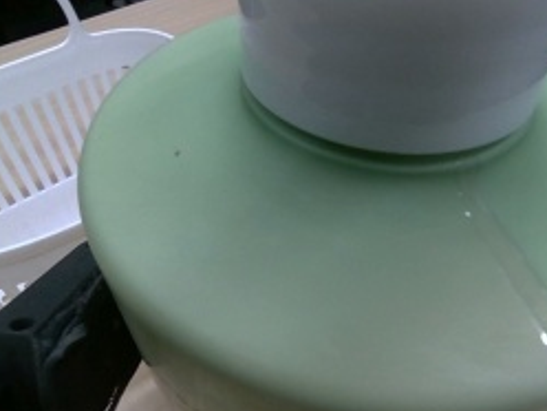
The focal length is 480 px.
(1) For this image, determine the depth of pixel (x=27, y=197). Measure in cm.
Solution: It's about 27.2 centimetres away.
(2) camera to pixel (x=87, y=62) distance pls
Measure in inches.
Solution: 9.9 inches.
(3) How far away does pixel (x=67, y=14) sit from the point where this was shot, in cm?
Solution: 23.5 centimetres.
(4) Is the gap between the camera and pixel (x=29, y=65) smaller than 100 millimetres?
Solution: no
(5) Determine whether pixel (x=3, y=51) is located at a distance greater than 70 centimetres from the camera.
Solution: no
